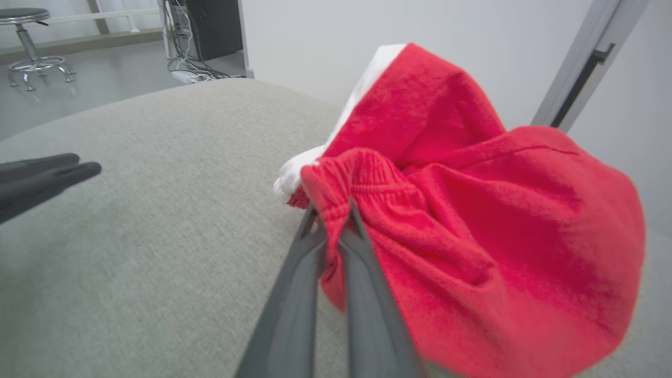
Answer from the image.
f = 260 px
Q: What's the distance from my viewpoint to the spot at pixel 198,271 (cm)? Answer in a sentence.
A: From the lens, the spot at pixel 198,271 is about 18.3 centimetres away.
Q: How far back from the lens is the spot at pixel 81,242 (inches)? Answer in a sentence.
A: Measured from the camera, the spot at pixel 81,242 is 7.9 inches away.
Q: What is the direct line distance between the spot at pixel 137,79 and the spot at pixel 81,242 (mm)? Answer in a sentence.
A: A string stretched from the spot at pixel 137,79 to the spot at pixel 81,242 would measure 1946 millimetres.
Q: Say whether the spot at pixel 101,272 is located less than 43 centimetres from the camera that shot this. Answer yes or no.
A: Yes.
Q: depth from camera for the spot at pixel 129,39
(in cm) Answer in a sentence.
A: The spot at pixel 129,39 has a depth from the camera of 193.0 centimetres.
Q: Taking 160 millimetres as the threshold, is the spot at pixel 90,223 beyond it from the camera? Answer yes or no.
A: Yes.
